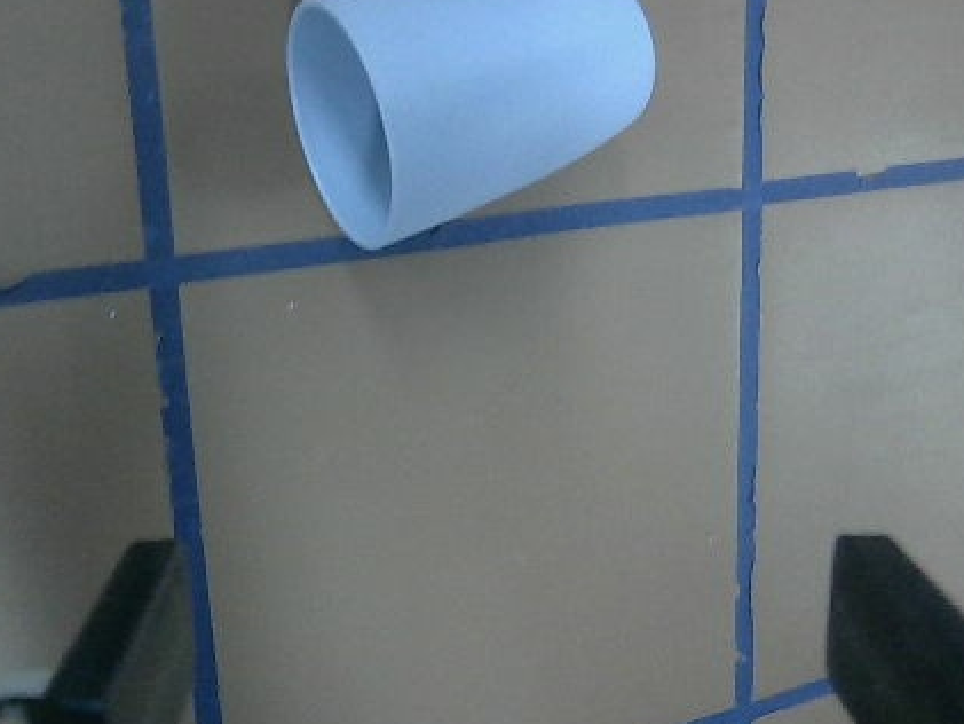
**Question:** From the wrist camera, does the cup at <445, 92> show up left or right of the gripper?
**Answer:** left

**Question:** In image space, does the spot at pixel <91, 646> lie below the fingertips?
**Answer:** yes

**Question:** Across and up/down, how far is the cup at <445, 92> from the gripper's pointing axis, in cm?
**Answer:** 1.1 left, 6.5 up

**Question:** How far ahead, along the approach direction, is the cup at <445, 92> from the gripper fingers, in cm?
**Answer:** 16.4

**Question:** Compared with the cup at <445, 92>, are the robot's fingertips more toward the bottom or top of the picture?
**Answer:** bottom

